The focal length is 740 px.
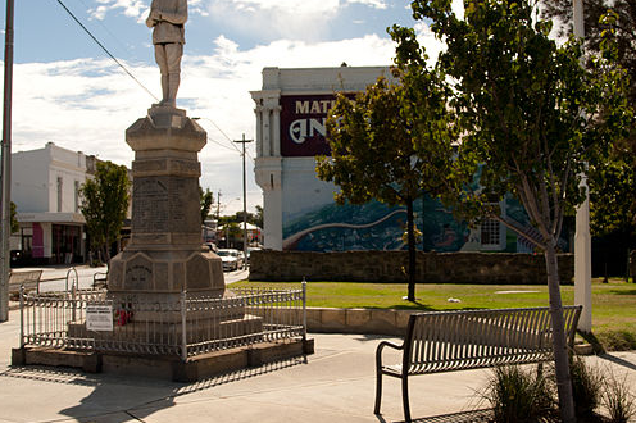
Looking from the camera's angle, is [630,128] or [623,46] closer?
[630,128]

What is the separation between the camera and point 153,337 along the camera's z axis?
1028 centimetres

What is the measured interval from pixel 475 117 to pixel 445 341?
247 centimetres

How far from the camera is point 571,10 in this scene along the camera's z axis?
21.2 m

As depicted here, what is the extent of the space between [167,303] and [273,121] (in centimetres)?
3691

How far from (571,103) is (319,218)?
39.4m

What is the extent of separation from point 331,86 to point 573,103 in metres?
39.8

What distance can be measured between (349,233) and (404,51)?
38.4 m

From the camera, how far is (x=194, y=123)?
38.4 feet

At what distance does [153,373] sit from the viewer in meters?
9.70

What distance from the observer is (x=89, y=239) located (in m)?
62.1

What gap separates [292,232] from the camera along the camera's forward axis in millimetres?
46826

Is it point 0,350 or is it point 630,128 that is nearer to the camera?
point 630,128

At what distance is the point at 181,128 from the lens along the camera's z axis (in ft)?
37.1

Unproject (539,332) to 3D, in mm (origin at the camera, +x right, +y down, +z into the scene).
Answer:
(2641, 1446, 8632)

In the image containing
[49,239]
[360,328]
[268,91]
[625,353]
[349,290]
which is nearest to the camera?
[625,353]

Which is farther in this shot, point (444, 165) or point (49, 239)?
point (49, 239)

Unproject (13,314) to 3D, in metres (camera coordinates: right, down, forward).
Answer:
(-7.89, 2.69, 19.41)

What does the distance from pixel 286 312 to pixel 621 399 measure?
27.4 feet

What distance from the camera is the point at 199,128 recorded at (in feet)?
38.3

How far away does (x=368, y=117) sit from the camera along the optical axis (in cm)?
2077

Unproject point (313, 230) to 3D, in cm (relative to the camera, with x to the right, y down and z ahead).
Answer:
(-27, 118, 4646)

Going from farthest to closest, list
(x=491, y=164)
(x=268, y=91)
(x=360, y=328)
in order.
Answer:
(x=268, y=91)
(x=360, y=328)
(x=491, y=164)
